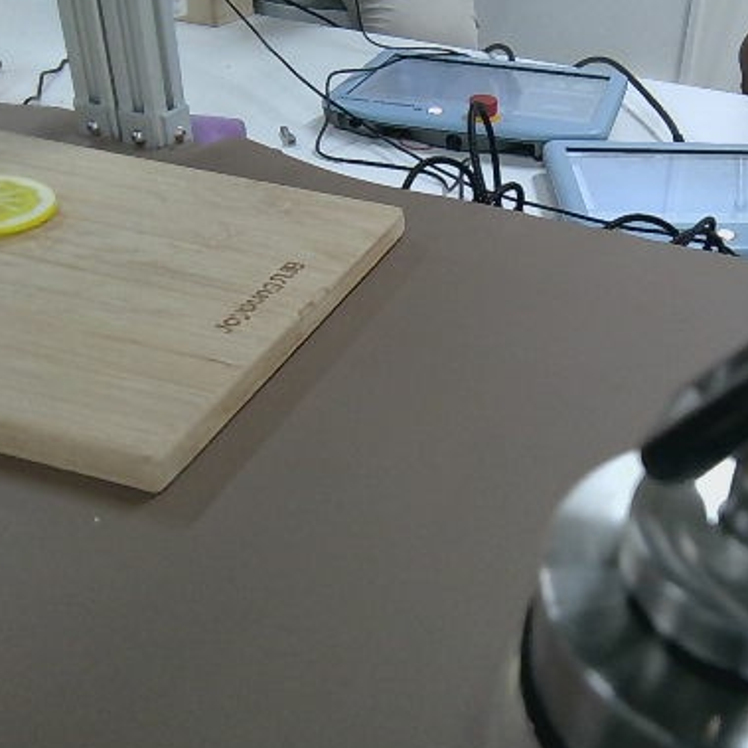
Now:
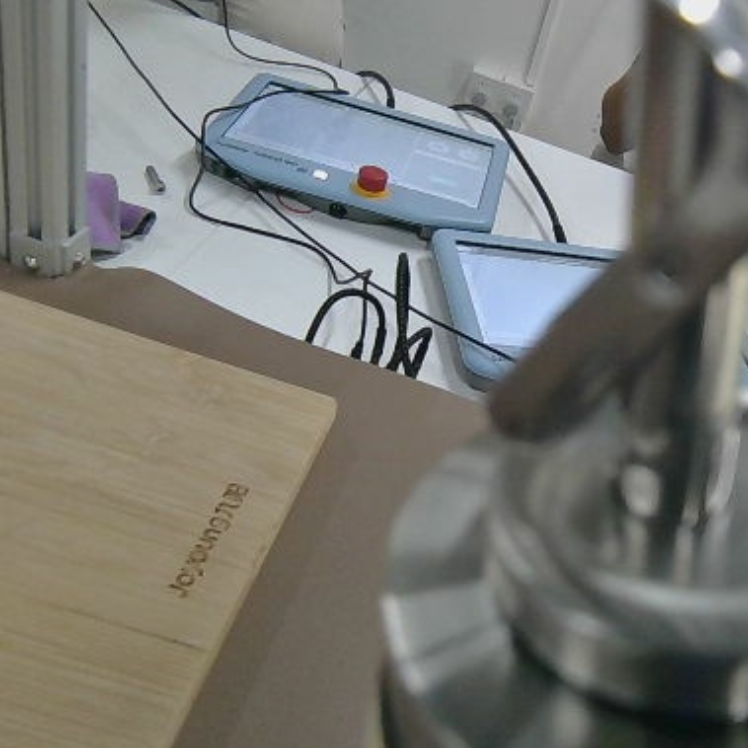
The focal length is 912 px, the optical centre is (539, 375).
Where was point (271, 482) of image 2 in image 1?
[327, 260]
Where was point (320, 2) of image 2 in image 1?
[451, 4]
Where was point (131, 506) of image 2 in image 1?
[192, 276]
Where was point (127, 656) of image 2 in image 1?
[167, 370]
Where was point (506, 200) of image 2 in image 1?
[625, 124]
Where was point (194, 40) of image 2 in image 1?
[335, 41]
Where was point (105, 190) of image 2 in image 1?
[231, 127]
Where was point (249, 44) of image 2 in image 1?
[386, 39]
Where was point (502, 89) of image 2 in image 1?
hidden
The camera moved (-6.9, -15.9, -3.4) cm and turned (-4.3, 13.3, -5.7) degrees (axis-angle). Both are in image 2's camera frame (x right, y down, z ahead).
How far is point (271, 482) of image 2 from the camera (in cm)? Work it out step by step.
Match in image 1: (327, 260)
Lens distortion: small
Corrected for the turn = (327, 260) rotated by (4.3, -13.3, 5.7) degrees = (100, 142)
Parallax in y = 142 - 482 = -340 px
Pixels from centre = 142 - 375 = -233 px
Depth = (focal length * move down - pixels from centre * move ahead) / parallax = (912 * (-15.9) - (-233) * (-3.4)) / (-340) = (-14500.8 - 792.2) / (-340) = -15293 / (-340) = 45.0 cm
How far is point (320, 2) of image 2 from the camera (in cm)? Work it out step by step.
Match in image 1: (451, 4)
Lens distortion: small
Corrected for the turn = (451, 4) rotated by (4.3, -13.3, 5.7) degrees = (266, -117)
Parallax in y = -117 - 2 = -119 px
Pixels from centre = -117 - 375 = -492 px
Depth = (focal length * move down - pixels from centre * move ahead) / parallax = (912 * (-15.9) - (-492) * (-3.4)) / (-119) = (-14500.8 - 1672.8) / (-119) = -16173.6 / (-119) = 135.9 cm
